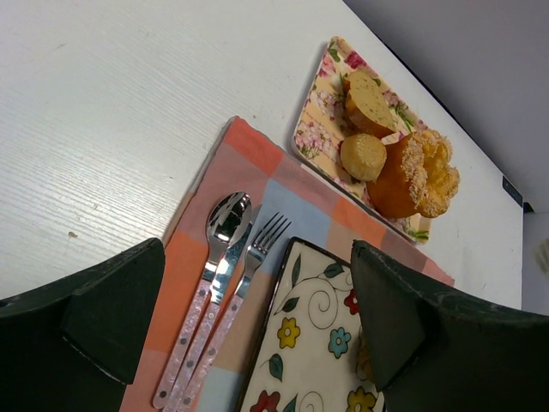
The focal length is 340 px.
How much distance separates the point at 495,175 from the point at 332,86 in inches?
20.15

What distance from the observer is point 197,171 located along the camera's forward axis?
351mm

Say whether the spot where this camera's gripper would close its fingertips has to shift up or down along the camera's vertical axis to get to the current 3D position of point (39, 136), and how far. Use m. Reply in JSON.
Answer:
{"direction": "up", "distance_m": 0.078}

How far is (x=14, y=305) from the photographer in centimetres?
7.5

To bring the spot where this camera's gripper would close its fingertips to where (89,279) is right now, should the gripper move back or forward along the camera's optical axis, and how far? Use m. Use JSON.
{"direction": "back", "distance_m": 0.054}

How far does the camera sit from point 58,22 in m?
0.298

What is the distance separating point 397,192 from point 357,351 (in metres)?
0.213

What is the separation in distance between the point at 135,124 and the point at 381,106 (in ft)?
1.089

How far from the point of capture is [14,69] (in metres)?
0.274

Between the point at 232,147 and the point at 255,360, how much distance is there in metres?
0.221

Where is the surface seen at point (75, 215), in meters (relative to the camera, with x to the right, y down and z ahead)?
(-0.163, 0.005, 0.283)

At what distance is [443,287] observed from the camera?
0.298 ft

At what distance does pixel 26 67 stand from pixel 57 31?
46 mm

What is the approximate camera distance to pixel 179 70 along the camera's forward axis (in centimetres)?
35.7

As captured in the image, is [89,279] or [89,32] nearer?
[89,279]

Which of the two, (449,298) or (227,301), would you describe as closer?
(449,298)

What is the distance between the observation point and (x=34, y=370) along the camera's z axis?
68mm

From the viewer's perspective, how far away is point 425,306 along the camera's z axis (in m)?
0.078

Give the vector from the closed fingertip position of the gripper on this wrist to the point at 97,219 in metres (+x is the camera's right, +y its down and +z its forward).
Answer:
(-0.143, -0.008, 0.142)

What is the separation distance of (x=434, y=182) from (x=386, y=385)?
16.77 inches

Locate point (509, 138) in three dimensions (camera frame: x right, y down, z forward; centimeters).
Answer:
(51.1, -14.9, 70.3)

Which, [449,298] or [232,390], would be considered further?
[232,390]

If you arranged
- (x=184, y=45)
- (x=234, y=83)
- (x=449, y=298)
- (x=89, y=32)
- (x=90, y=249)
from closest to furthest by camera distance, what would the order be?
(x=449, y=298)
(x=90, y=249)
(x=89, y=32)
(x=184, y=45)
(x=234, y=83)

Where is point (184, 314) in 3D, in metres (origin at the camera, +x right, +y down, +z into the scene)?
(-0.079, 0.099, 0.315)

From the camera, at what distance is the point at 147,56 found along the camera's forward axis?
1.115 ft

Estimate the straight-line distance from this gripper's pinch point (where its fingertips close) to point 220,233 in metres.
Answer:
0.192

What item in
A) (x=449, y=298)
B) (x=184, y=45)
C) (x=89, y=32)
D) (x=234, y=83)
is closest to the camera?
(x=449, y=298)
